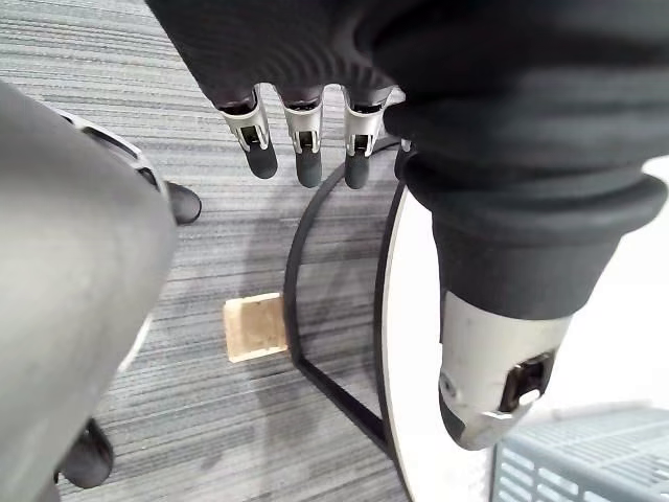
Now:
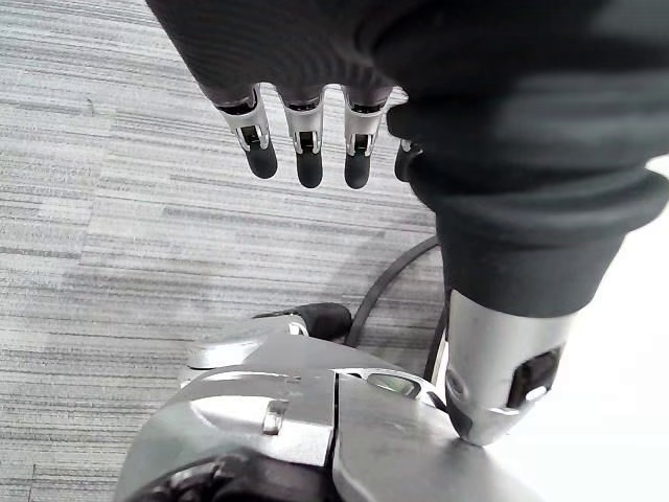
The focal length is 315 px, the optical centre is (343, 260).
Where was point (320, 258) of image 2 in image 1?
[250, 183]
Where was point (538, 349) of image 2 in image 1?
on the gripper
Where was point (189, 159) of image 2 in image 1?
[67, 75]
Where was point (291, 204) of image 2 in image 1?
[207, 125]
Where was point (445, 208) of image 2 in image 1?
on the gripper
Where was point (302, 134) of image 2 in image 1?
on the gripper
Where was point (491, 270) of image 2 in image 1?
on the gripper
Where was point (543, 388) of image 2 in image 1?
on the gripper
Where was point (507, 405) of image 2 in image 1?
on the gripper
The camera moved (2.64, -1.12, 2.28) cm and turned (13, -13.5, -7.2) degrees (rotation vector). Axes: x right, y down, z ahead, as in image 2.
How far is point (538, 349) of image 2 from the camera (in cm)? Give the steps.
In image 1: it moves with the camera, so can't triangulate
Estimated depth ~ 7.0 cm
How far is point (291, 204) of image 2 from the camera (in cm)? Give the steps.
In image 1: (207, 125)
Lens distortion: small
Corrected for the turn = (207, 125) rotated by (-13, 13.5, 7.2) degrees = (306, 200)
Disparity in x = 306 - 291 = 15 px
Pixels from centre = 306 - 343 = -37 px
Depth = (focal length * move right - pixels from centre * move ahead) / disparity = (315 * 2.64 - (-37) * 2.28) / 15 = (831.6 - (-84.36)) / 15 = 915.96 / 15 = 61.1 cm
